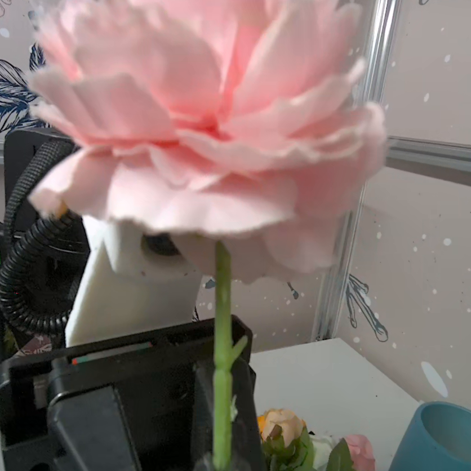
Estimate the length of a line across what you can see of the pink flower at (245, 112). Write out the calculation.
Physical size ≈ 6.3 cm
Edges: (35, 37), (382, 162)
Size in the image = √((382 − 35)² + (162 − 37)²) = 369 px
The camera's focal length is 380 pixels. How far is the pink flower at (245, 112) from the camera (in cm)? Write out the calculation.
Distance from the camera = focal length × physical size ÷ size in the image = 380 × 6.3 ÷ 369 = 6.5 cm
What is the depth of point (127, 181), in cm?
6.5
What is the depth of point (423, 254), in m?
0.71
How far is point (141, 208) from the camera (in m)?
0.06
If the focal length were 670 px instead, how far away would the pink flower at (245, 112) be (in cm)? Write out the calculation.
Distance from the camera = focal length × physical size ÷ size in the image = 670 × 6.3 ÷ 369 = 11.4 cm
